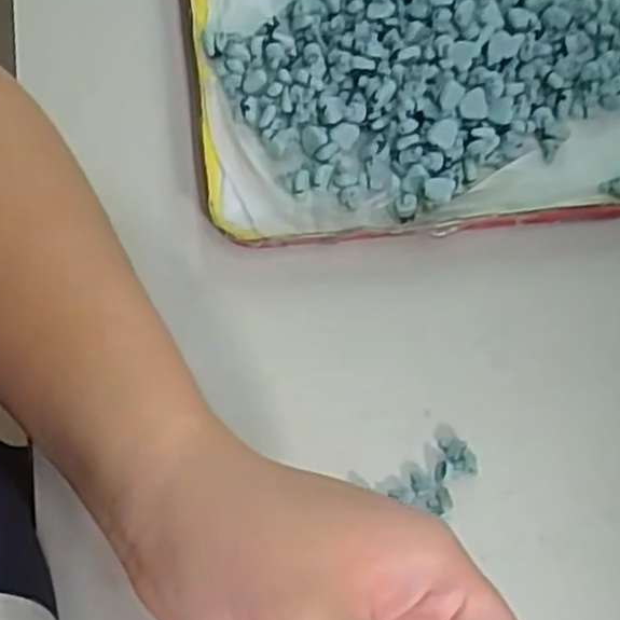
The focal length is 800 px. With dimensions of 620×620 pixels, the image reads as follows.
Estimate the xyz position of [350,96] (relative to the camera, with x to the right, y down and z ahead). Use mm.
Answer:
(16, -88, 353)

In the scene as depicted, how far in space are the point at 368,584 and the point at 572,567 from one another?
0.142 meters

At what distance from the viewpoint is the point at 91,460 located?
22.0 cm

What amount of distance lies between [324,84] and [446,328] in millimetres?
116

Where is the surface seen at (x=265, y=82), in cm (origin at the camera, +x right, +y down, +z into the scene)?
(-2.0, -9.6, 36.0)

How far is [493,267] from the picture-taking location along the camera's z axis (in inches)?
13.52

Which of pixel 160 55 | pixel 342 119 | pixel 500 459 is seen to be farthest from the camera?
pixel 160 55

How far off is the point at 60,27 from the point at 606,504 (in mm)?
428

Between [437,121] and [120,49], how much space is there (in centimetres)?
26.2

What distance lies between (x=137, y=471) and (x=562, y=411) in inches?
7.51

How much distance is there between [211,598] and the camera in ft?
0.626

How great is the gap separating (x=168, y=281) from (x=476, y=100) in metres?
0.149

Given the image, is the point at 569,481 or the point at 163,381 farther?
the point at 569,481

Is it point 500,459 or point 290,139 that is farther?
point 290,139

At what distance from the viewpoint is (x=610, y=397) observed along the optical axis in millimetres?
333

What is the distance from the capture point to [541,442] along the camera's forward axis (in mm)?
324

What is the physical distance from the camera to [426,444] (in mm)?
316

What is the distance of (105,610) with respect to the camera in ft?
0.908

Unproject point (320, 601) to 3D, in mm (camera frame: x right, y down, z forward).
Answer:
(3, 69, 184)

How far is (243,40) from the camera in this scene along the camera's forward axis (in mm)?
365

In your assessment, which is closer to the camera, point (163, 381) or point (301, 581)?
point (301, 581)

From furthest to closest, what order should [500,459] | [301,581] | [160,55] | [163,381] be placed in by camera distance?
[160,55], [500,459], [163,381], [301,581]

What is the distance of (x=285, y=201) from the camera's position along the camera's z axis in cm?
34.6
